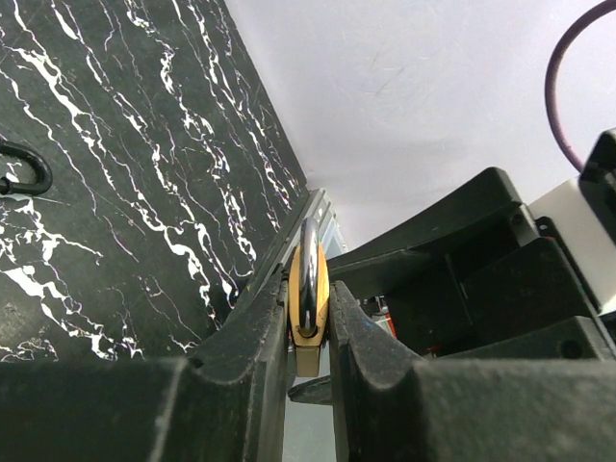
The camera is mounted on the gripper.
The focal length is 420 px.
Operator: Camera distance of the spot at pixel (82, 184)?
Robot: 14.3 inches.
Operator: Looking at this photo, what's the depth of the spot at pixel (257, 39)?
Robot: 28.0 inches.
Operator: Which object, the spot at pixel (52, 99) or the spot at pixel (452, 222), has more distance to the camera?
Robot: The spot at pixel (52, 99).
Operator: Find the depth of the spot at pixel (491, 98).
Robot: 26.2 inches.
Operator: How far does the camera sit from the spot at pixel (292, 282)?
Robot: 5.2 inches.
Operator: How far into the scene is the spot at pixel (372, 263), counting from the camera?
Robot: 7.9 inches.
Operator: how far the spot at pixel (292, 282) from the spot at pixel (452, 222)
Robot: 4.0 inches.
